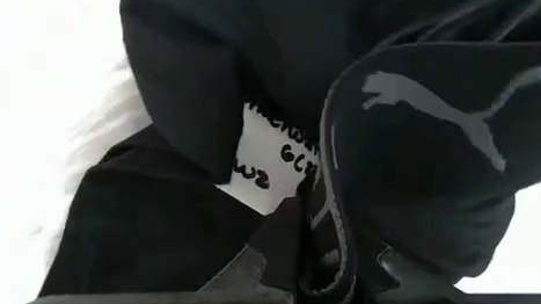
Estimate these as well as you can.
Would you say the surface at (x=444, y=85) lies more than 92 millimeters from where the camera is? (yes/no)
yes
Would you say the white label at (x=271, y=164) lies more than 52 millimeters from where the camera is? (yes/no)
yes
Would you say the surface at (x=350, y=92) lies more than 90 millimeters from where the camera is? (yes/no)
yes
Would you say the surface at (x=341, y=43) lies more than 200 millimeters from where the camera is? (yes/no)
no
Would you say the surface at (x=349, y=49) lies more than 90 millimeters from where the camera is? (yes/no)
yes
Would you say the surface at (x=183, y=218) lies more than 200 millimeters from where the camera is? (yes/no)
no
